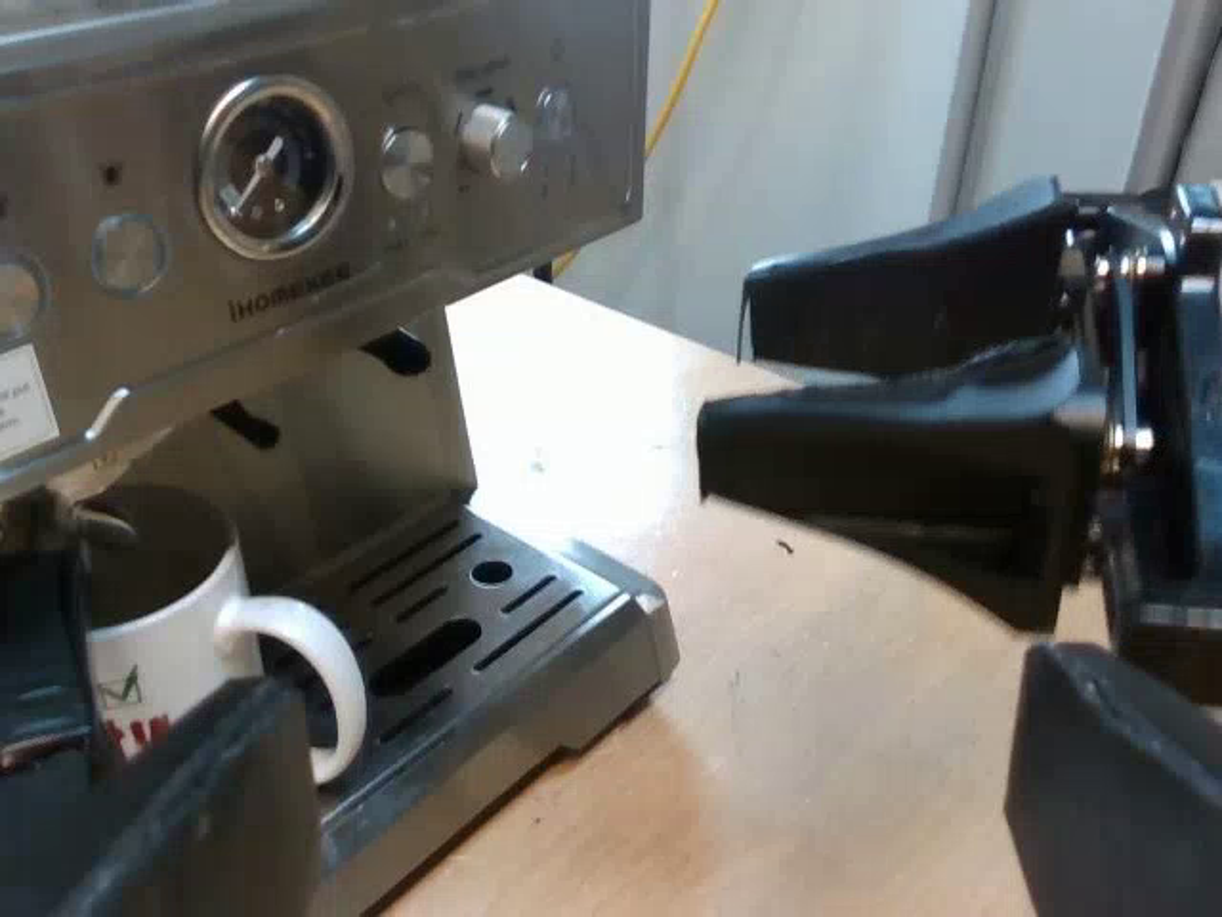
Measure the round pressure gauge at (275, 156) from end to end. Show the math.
Actual size ~ 4.5 cm
Opposite edges: (275, 77), (275, 256)
Apparent size = 256 - 77 = 179 px
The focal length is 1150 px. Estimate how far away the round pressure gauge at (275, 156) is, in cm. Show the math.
Depth = focal length * actual size / apparent size = 1150 * 4.5 / 179 = 28.9 cm
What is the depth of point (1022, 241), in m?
0.244
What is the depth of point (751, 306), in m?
0.279
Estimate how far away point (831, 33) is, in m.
1.291
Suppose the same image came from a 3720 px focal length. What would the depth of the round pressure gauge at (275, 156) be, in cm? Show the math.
Depth = focal length * actual size / apparent size = 3720 * 4.5 / 179 = 93.5 cm
